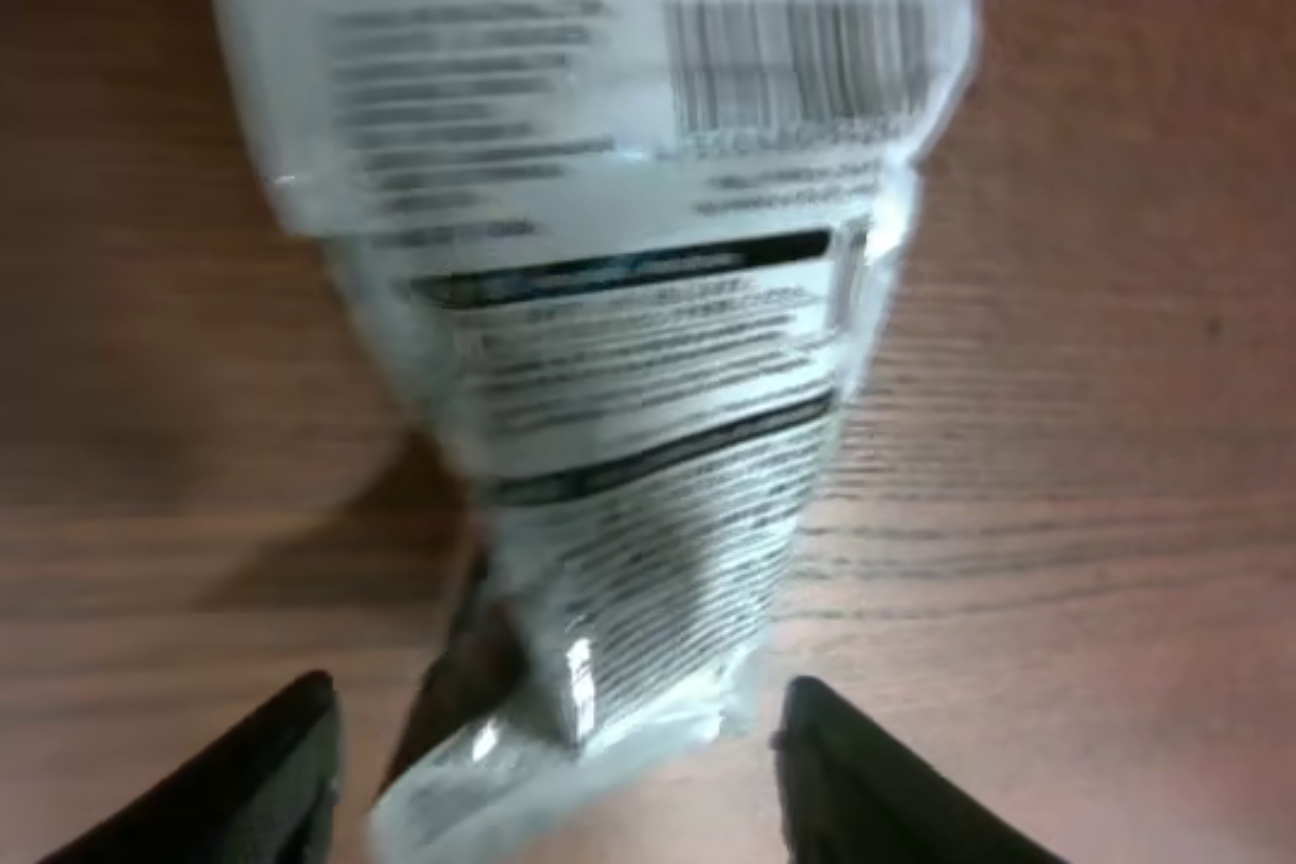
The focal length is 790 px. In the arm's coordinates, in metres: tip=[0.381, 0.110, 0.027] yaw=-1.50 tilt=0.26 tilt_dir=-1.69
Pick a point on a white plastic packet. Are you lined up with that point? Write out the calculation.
White plastic packet: pixel (599, 177)
Going straight down, the gripper lands at: (547, 687)
Offset right in the image ≈ 0.006 m
Offset up in the image ≈ 0.062 m
Image right, in the arm's axes = (cos(yaw), sin(yaw)) = (cos(-1.50), sin(-1.50)) = (0.071, -0.997)
Image up, in the arm's axes = (-sin(yaw), cos(yaw)) = (0.997, 0.071)
Move = offset right * image right + offset up * image up = 0.006 * (0.071, -0.997) + 0.062 * (0.997, 0.071) = (0.062, -0.002) m
Target = tip + move = (0.381, 0.110) + (0.062, -0.002) = (0.443, 0.108) m
Length of the move = sqrt(0.062^2 + (-0.002)^2) = 0.062 m
Lined up (within 0.02 m)? 0.062 >= 0.02, so no
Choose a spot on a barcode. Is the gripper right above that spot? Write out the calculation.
Barcode: pixel (787, 63)
Going straight down, the gripper lands at: (547, 687)
Offset right in the image ≈ 0.027 m
Offset up in the image ≈ 0.071 m
Image right, in the arm's axes = (cos(yaw), sin(yaw)) = (cos(-1.50), sin(-1.50)) = (0.071, -0.997)
Image up, in the arm's axes = (-sin(yaw), cos(yaw)) = (0.997, 0.071)
Move = offset right * image right + offset up * image up = 0.027 * (0.071, -0.997) + 0.071 * (0.997, 0.071) = (0.073, -0.022) m
Target = tip + move = (0.381, 0.110) + (0.073, -0.022) = (0.454, 0.088) m
Length of the move = sqrt(0.073^2 + (-0.022)^2) = 0.076 m
Lined up (within 0.02 m)? 0.076 >= 0.02, so no
